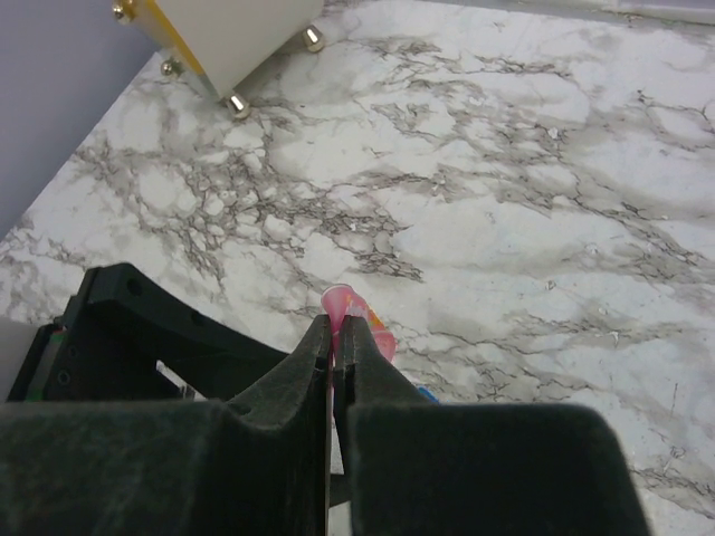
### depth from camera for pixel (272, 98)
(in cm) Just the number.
53.9

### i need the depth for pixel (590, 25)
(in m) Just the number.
0.444

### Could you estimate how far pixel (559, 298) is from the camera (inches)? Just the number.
13.5

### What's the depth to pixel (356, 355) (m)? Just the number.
0.105

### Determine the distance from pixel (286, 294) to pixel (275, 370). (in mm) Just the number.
327

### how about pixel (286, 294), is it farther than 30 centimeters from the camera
yes

